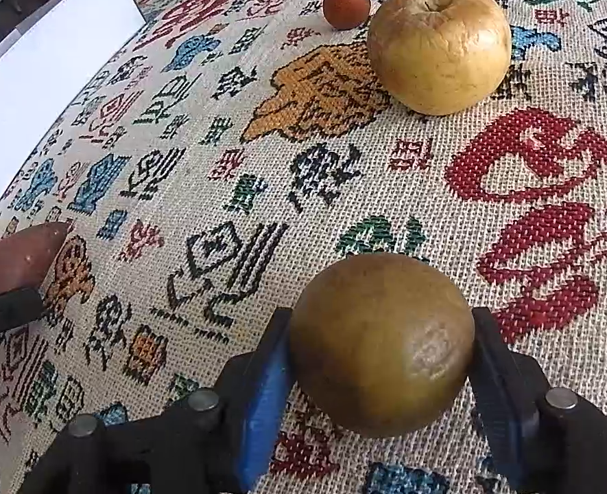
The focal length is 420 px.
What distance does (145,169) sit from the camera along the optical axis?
251mm

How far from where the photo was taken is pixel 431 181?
162mm

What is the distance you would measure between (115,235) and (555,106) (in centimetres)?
23.4

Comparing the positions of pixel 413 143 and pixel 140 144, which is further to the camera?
pixel 140 144

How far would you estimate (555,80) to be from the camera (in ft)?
0.513

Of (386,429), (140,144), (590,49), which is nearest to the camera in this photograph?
(386,429)

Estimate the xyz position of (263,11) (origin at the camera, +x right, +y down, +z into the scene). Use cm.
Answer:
(-4.3, -20.7, 33.5)

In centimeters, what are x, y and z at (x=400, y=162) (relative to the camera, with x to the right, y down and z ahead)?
(4.1, -3.6, 17.4)

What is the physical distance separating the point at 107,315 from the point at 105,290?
0.052 ft

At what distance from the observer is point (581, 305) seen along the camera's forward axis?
0.112 metres

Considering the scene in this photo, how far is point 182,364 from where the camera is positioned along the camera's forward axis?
6.29 inches

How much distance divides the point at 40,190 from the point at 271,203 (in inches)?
9.73

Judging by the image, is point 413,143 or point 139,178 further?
point 139,178

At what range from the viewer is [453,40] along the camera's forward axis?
14.0 cm

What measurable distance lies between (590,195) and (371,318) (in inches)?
3.96

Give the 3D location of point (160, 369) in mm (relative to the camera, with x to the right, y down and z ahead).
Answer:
(-60, 50, 162)

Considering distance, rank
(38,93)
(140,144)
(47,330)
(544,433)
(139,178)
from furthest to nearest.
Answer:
(38,93)
(140,144)
(139,178)
(47,330)
(544,433)

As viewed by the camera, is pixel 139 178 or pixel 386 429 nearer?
pixel 386 429

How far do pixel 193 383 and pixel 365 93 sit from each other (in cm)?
16.2

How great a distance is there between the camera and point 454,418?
111 mm

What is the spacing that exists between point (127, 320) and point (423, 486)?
143mm

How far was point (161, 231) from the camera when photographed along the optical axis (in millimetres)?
210

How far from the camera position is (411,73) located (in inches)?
6.05
